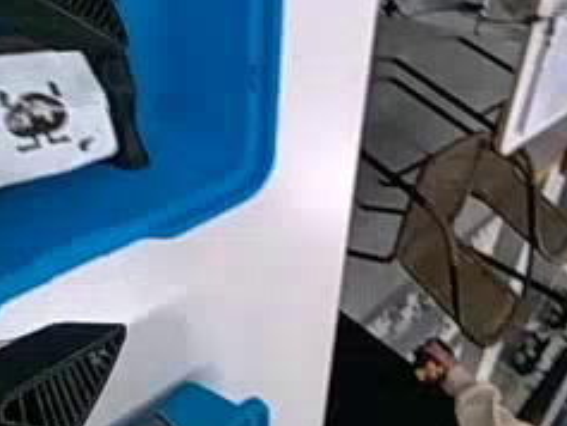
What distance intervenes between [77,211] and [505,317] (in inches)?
64.94

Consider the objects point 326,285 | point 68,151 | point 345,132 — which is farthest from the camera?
point 326,285

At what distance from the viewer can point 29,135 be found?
9.12 inches

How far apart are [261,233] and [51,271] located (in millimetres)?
235

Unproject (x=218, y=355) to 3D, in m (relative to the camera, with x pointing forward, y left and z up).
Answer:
(0.500, 0.060, -0.134)

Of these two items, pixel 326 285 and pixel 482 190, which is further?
pixel 482 190

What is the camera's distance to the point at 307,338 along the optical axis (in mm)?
620

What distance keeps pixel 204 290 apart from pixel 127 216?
0.19 metres

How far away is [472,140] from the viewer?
1.57 meters

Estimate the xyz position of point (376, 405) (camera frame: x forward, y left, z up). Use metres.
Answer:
(1.207, -0.217, -0.445)

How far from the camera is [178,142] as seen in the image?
31.5 centimetres

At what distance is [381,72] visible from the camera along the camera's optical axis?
1836 millimetres

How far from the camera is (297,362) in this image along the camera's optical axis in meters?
0.63

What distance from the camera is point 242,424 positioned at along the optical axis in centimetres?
47.6

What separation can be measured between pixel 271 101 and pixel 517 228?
69.22 inches

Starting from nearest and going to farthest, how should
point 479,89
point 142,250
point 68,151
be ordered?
point 68,151, point 142,250, point 479,89

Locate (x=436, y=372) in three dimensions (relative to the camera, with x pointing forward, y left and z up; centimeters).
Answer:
(116.9, -34.7, -35.9)

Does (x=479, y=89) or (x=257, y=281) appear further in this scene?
(x=479, y=89)

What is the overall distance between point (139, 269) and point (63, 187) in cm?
11.7

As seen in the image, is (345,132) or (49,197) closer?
(49,197)

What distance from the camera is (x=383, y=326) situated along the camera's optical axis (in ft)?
9.76

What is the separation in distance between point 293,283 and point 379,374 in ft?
2.63

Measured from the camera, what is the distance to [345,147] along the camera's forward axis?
1.623ft
